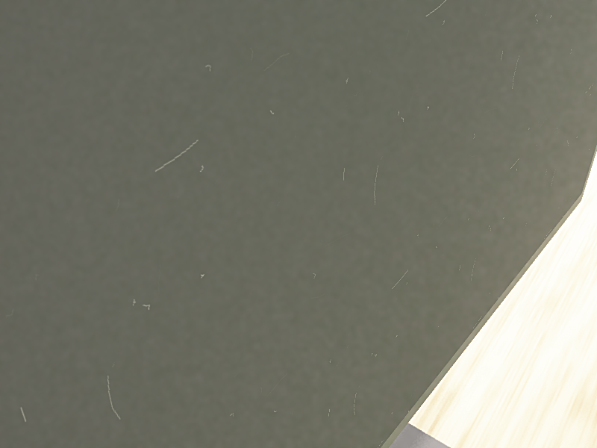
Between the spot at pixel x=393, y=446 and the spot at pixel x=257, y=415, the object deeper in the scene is the spot at pixel x=393, y=446.
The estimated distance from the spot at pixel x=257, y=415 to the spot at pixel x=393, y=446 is 9.9 inches.
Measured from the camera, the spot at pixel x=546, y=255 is 23.1 inches away.
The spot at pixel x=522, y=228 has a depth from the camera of 14.6 inches.
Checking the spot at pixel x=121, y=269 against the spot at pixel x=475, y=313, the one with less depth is the spot at pixel x=121, y=269.
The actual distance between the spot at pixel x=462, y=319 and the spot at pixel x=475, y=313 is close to 0.8 inches.
